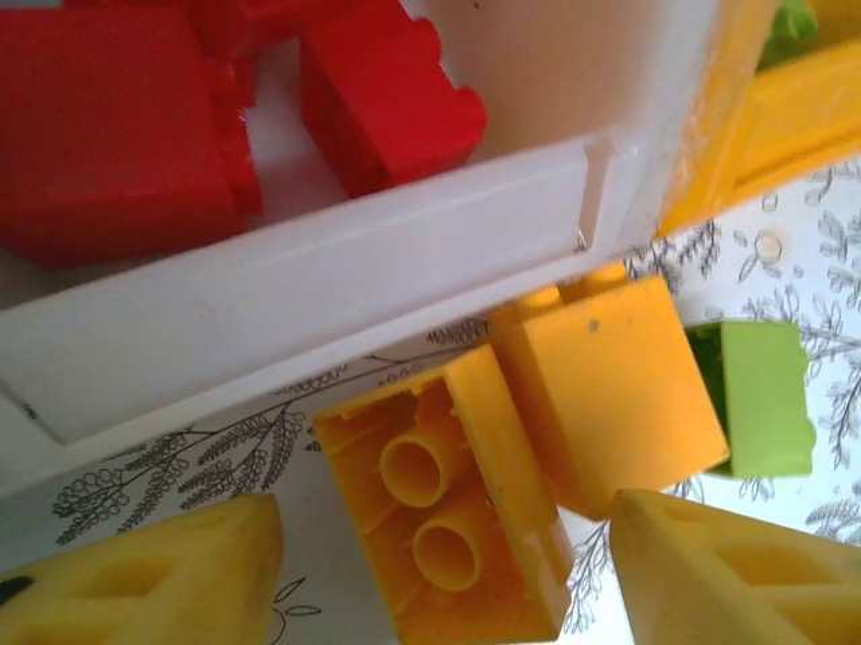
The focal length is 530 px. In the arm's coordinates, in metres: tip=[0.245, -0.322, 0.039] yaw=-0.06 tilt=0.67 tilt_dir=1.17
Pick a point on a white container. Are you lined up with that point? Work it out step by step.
White container: at (124, 356)
Spot straight below the gripper: (445, 514)
Offset right in the image ≈ -0.049 m
Offset up in the image ≈ 0.026 m
Image right, in the arm's axes = (cos(yaw), sin(yaw)) = (cos(-0.06), sin(-0.06)) = (0.998, -0.060)
Image up, in the arm's axes = (-sin(yaw), cos(yaw)) = (0.060, 0.998)
Move = offset right × image right + offset up × image up = -0.049 × (0.998, -0.060) + 0.026 × (0.060, 0.998) = (-0.047, 0.029) m
Goal = tip + move = (0.245, -0.322) + (-0.047, 0.029) = (0.198, -0.293) m
Length of the move = √((-0.047)² + 0.029²) = 0.055 m
Lined up (within 0.02 m)? 0.055 ≥ 0.02, so no
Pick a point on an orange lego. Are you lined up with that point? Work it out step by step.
Orange lego: at (437, 473)
Spot straight below the gripper: (445, 514)
Offset right in the image ≈ 0.000 m
Offset up in the image ≈ 0.008 m
Image right, in the arm's axes = (cos(yaw), sin(yaw)) = (cos(-0.06), sin(-0.06)) = (0.998, -0.060)
Image up, in the arm's axes = (-sin(yaw), cos(yaw)) = (0.060, 0.998)
Move = offset right × image right + offset up × image up = 0.000 × (0.998, -0.060) + 0.008 × (0.060, 0.998) = (0.000, 0.008) m
Goal = tip + move = (0.245, -0.322) + (0.000, 0.008) = (0.245, -0.314) m
Length of the move = √(0.000² + 0.008²) = 0.008 m
Lined up (within 0.02 m)? 0.008 < 0.02, so yes
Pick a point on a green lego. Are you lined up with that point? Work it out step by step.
Green lego: at (751, 363)
Spot straight below the gripper: (445, 514)
Offset right in the image ≈ 0.062 m
Offset up in the image ≈ 0.027 m
Image right, in the arm's axes = (cos(yaw), sin(yaw)) = (cos(-0.06), sin(-0.06)) = (0.998, -0.060)
Image up, in the arm's axes = (-sin(yaw), cos(yaw)) = (0.060, 0.998)
Move = offset right × image right + offset up × image up = 0.062 × (0.998, -0.060) + 0.027 × (0.060, 0.998) = (0.063, 0.023) m
Goal = tip + move = (0.245, -0.322) + (0.063, 0.023) = (0.308, -0.299) m
Length of the move = √(0.063² + 0.023²) = 0.067 m
Lined up (within 0.02 m)? 0.067 ≥ 0.02, so no
